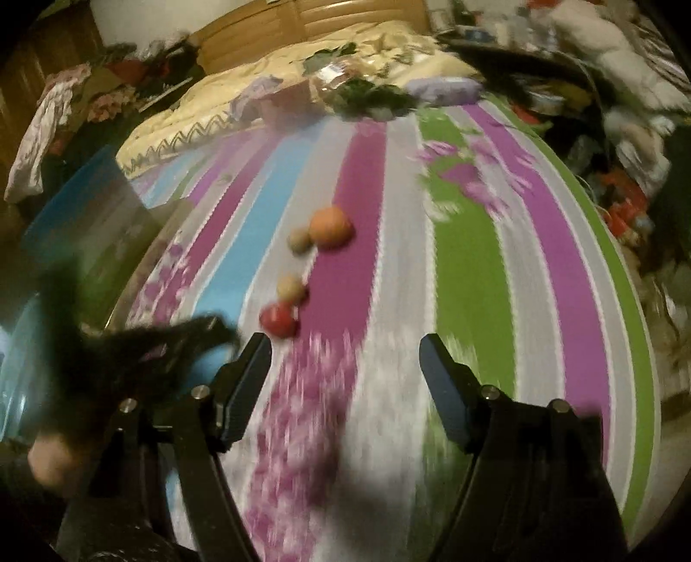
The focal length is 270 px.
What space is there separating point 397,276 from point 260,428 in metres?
0.162

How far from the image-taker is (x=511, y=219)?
8.32 inches

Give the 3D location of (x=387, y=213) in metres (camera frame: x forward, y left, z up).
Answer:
(0.261, -0.047, 0.062)

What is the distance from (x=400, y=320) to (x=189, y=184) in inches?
19.87

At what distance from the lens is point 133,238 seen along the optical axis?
0.922 ft

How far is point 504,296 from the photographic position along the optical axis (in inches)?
6.87

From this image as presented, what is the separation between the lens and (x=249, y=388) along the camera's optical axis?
0.084m

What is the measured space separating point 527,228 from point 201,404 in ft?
0.880

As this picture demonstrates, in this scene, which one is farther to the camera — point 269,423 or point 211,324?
point 211,324

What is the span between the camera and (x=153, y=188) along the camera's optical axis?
54.0cm

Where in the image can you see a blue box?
[90,225]

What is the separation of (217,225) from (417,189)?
0.265 m

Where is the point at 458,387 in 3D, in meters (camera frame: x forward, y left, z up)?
(0.078, -0.040, -0.038)

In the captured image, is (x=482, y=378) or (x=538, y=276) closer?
(x=482, y=378)

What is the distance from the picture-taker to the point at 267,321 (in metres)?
0.203

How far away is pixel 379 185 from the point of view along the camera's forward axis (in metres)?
0.293

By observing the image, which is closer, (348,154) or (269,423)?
(269,423)

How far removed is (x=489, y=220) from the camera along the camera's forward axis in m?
0.218
